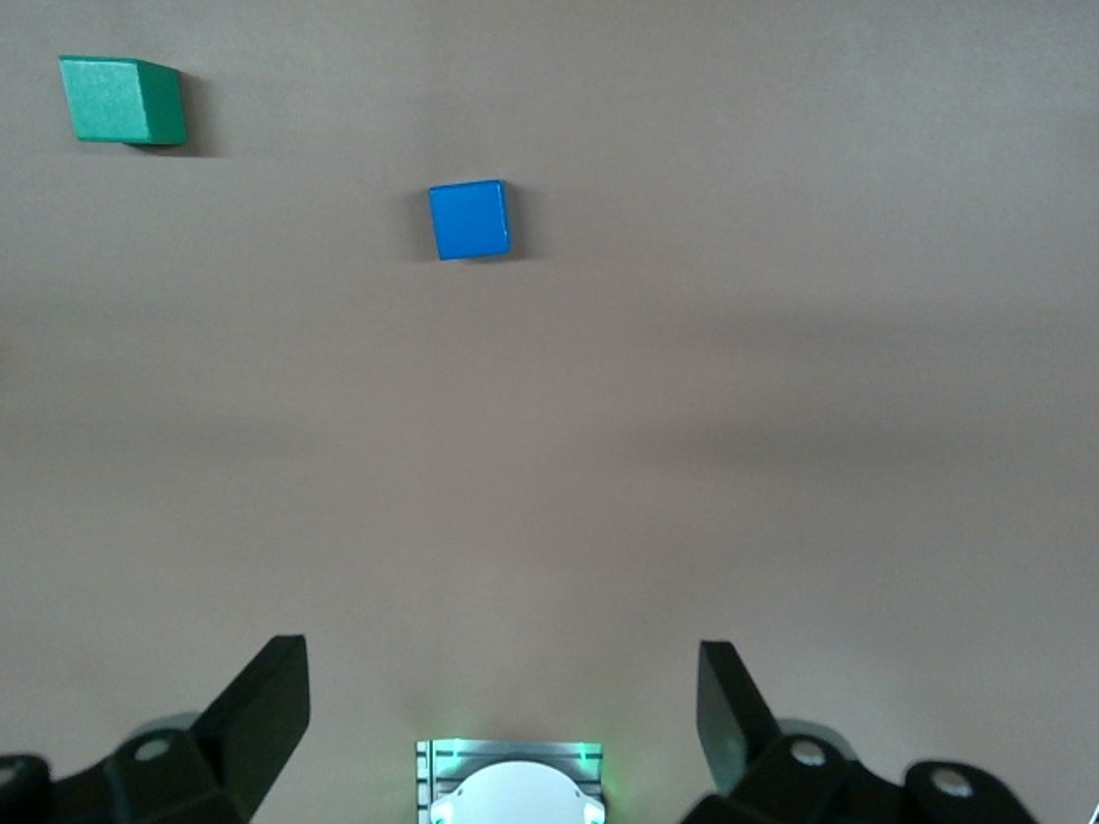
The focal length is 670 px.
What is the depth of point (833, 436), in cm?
57.6
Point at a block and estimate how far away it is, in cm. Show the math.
Pixel: (124, 98)
Edges: (120, 141), (124, 59)
Span in the image = √((124 − 120)² + (141 − 59)²) = 82 px
Actual span ≈ 4.9 cm
Depth = focal length × actual span / span in the image = 670 × 4.9 / 82 = 40.0 cm
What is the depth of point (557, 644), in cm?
64.5
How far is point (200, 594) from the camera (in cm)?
61.3
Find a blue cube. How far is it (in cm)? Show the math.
Pixel: (467, 210)
Edges: (466, 182), (473, 255)
Span in the image = √((473 − 466)² + (255 − 182)²) = 73 px
Actual span ≈ 4.9 cm
Depth = focal length × actual span / span in the image = 670 × 4.9 / 73 = 45.0 cm
